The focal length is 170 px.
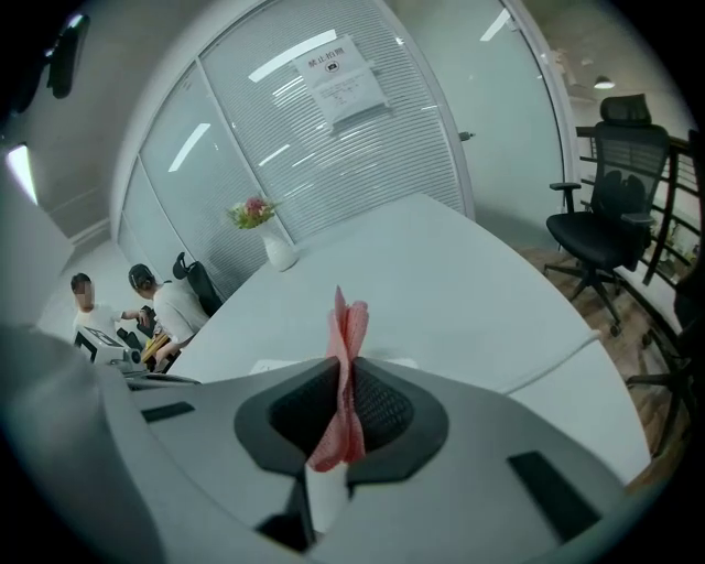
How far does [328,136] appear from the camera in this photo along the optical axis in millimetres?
729

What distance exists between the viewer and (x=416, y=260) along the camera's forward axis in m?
0.31

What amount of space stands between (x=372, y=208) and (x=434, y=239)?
643mm

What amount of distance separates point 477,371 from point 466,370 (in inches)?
0.42

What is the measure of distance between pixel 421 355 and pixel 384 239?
1.182 ft

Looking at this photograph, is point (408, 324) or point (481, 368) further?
point (408, 324)

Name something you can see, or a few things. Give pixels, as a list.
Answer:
- cloth [347, 375]

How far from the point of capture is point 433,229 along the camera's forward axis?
15.34 inches

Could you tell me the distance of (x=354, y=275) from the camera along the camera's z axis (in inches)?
14.67

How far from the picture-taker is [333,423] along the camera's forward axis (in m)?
0.10

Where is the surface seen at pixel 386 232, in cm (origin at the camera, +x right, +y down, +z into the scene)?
(11.4, -14.2, 50.7)

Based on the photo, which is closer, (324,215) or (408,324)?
(408,324)

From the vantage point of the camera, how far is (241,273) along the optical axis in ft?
4.41

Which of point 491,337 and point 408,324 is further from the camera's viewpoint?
point 408,324

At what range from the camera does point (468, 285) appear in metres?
0.21

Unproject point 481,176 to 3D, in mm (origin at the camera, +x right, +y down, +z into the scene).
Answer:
(808, -620, 769)

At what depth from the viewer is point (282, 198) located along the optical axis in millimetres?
941

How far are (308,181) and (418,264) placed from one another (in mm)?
862
